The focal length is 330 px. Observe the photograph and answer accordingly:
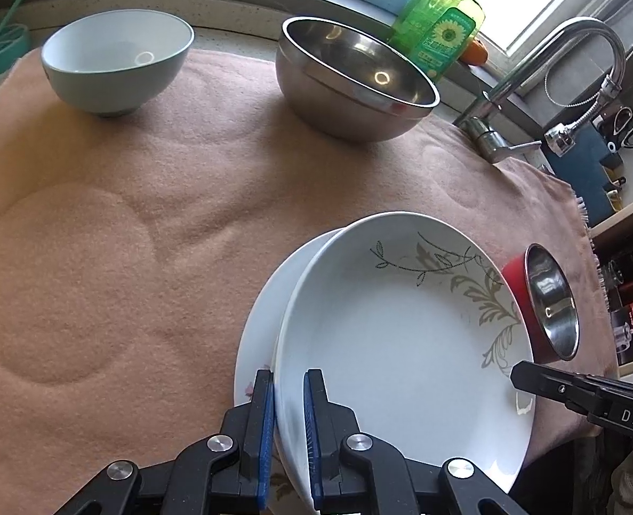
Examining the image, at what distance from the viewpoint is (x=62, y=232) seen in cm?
14.5

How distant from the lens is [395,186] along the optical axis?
0.275 m

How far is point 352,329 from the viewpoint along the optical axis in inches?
6.33

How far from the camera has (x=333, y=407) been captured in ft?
0.300

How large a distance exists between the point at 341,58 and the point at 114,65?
20.1 centimetres

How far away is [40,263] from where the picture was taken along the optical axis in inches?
5.22

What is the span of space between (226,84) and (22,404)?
279mm

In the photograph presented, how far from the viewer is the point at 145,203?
17.5cm

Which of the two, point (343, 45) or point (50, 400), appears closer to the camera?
point (50, 400)

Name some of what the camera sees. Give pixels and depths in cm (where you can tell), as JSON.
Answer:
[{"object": "pink cloth", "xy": [83, 260], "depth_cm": 14.5}, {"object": "pale blue bowl", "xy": [118, 65]}, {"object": "green soap bottle", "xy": [443, 25]}, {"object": "large steel bowl", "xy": [350, 84], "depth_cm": 19.8}]

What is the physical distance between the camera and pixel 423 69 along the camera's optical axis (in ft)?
1.275

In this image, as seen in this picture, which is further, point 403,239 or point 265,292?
point 403,239

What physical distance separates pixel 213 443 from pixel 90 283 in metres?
0.122

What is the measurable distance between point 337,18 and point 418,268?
1.336 feet

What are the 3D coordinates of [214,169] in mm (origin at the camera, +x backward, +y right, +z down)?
(-203, -66, -59)

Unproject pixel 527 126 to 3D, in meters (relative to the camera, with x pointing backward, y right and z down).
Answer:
(-0.600, 0.487, -0.313)

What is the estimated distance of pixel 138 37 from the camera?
0.615 feet

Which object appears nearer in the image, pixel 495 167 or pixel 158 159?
pixel 158 159
